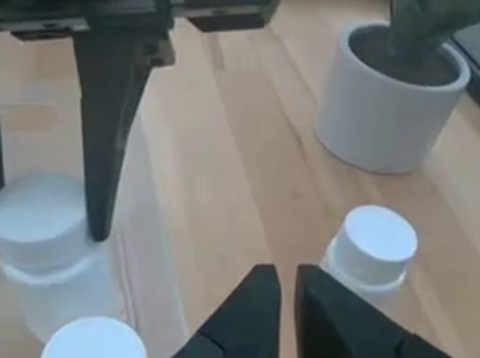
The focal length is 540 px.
check: width of the round cap at (x=376, y=242) < 6 cm? Yes or no?

Yes

Range to the bottle at (x=55, y=262) (centimetres)? Reply in plain English.

It's 18.7 cm away.

Range to the round cap at (x=376, y=242) (centimetres)? Reply in plain English.

Roughly 24.8 cm.

